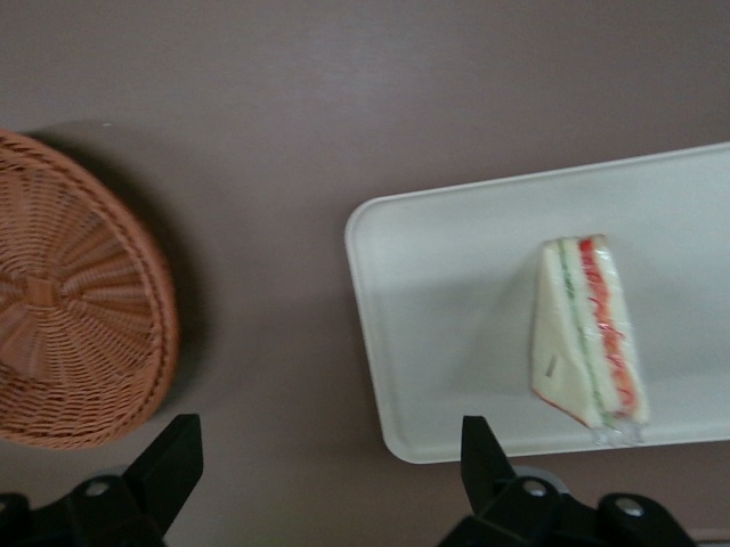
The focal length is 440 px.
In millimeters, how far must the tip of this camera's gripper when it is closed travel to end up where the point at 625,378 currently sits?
231

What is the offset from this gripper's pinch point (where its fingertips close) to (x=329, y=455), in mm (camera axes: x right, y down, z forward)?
(-28, 130, 293)

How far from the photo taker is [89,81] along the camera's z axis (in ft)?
1.165

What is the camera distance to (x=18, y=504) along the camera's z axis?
0.335ft

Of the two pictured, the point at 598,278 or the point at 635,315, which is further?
the point at 635,315

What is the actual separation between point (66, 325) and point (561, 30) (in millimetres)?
491

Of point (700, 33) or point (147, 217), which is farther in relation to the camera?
point (147, 217)

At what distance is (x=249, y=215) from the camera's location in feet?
1.245

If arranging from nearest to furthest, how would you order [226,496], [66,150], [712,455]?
[66,150]
[712,455]
[226,496]

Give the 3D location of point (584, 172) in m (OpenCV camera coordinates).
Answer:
(0.169, -0.084, 0.344)

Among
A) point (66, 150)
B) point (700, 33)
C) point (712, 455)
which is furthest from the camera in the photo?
point (712, 455)

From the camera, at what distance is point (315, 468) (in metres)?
0.465

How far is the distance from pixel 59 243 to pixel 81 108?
11.8 centimetres

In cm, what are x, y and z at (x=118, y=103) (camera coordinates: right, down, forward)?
(-20.4, -14.4, 35.9)

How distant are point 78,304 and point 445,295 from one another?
1.110ft

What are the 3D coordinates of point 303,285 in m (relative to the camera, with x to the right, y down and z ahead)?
(-0.057, 0.005, 0.396)

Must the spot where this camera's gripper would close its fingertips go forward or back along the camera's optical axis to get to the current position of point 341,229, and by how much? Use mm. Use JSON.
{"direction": "forward", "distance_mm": 213}

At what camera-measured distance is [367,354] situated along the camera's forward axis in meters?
0.414

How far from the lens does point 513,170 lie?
349 millimetres

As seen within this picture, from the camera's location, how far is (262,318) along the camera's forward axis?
41.1 cm

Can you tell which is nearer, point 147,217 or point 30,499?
point 147,217

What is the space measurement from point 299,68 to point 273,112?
0.127ft

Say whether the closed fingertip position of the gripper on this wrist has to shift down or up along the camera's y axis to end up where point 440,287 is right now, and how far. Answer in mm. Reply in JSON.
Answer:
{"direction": "up", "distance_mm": 45}

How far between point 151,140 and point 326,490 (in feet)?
1.258

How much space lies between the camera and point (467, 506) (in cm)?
46.3

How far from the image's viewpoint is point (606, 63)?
0.318m

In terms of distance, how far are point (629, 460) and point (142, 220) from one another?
0.508 meters
